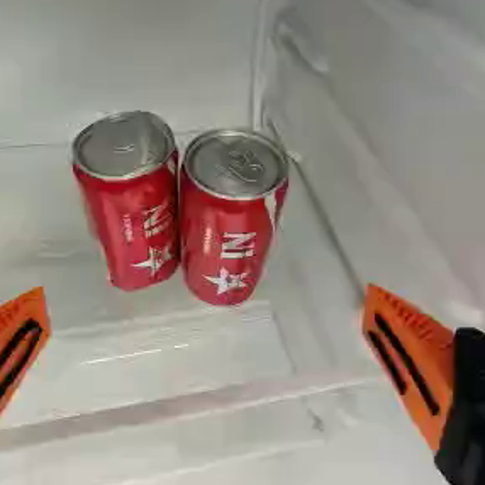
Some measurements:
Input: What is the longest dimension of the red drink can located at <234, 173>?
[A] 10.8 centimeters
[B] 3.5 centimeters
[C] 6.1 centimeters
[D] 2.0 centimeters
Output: [A] 10.8 centimeters
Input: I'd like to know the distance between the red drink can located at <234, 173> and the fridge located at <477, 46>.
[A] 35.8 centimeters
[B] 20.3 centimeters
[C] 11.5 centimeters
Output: [C] 11.5 centimeters
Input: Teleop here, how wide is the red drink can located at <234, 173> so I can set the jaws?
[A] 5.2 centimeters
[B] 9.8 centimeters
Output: [A] 5.2 centimeters
